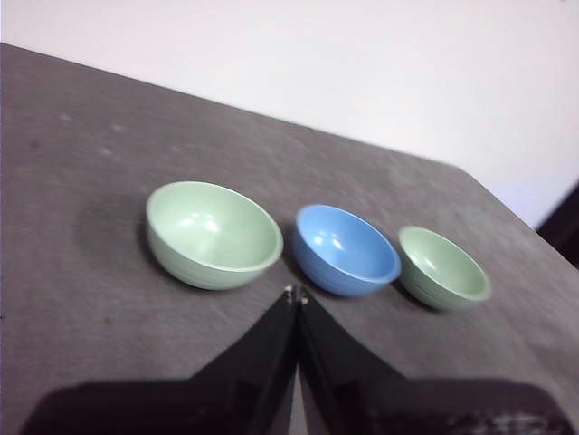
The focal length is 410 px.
Input: Can you tell me whether the spot at pixel column 179, row 152 or the pale green bowl at column 213, row 232 is closer to the camera?
Output: pale green bowl at column 213, row 232
Input: Can you tell me whether the spot at pixel column 120, row 324 or the blue ridged bowl at column 346, row 249 is closer to the camera?
Output: spot at pixel column 120, row 324
Input: Can you tell me whether the spot at pixel column 540, row 248 or the spot at pixel column 97, row 286 is closer to the camera?
Output: spot at pixel column 97, row 286
Input: Can you tell me whether the spot at pixel column 323, row 14 or the spot at pixel column 426, row 251 is closer to the camera?
Output: spot at pixel column 426, row 251
